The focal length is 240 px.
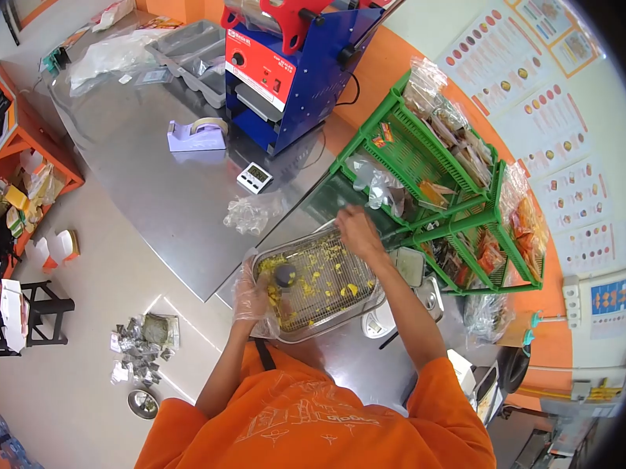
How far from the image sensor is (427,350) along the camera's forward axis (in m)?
0.35

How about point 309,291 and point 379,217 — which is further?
point 379,217

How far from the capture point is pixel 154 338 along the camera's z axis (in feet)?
3.53

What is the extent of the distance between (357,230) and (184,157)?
529 millimetres

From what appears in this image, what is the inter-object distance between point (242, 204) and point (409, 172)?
42.5 centimetres

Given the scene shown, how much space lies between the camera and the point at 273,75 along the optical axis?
37.8 cm

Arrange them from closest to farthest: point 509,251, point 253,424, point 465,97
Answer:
point 253,424, point 509,251, point 465,97

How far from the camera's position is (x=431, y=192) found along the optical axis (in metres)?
0.53

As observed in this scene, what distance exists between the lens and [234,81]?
492 millimetres

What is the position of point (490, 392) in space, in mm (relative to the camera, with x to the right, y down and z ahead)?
(859, 710, 706)

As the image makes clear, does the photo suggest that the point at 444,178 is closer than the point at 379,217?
Yes

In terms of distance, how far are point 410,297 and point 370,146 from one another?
0.33m

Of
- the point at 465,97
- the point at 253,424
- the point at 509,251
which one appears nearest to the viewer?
the point at 253,424

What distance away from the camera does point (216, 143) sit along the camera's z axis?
1.880ft

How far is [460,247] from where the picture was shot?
20.64 inches

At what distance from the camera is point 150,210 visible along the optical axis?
1.748 feet

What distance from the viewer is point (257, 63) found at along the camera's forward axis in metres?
0.38

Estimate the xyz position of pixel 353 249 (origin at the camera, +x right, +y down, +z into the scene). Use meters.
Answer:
(0.083, 0.031, 0.489)

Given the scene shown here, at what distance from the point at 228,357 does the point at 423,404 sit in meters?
0.35

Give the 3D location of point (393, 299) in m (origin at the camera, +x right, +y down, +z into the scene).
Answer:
(0.157, 0.123, 0.437)

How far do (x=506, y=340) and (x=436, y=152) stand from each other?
0.88m

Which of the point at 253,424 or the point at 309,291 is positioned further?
the point at 309,291

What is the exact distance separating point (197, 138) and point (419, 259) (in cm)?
68.8
